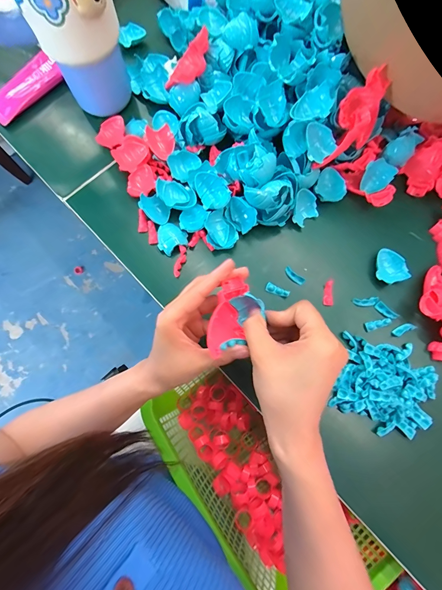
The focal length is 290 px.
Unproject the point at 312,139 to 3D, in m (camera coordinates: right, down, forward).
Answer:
(0.111, -0.187, 0.359)

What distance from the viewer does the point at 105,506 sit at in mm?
193

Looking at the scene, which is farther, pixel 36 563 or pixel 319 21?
pixel 319 21

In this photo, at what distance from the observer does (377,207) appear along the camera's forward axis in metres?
0.388

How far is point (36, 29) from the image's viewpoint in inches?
12.54

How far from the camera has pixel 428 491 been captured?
0.349m

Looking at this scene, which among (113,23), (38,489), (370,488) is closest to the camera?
(38,489)

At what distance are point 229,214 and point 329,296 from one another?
0.162m

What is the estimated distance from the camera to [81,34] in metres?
0.326

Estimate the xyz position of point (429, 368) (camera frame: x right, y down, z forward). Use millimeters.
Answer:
(245, 87, 343)

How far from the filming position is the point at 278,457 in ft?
0.729

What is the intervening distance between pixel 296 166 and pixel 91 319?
98.0cm

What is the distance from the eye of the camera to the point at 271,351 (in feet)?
0.767

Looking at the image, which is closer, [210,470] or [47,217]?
[210,470]

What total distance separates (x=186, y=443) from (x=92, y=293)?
34.07 inches

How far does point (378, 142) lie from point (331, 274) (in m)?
0.193

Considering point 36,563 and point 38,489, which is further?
point 38,489

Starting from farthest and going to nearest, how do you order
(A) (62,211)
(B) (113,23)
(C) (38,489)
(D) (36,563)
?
1. (A) (62,211)
2. (B) (113,23)
3. (C) (38,489)
4. (D) (36,563)

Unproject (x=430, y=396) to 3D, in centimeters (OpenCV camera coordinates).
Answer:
(24.1, 11.7, 33.4)

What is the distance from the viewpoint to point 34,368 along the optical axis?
1.081 meters

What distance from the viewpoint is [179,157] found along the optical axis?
0.399 m

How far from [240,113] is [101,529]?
0.449 m

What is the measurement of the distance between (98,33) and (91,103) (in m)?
0.107
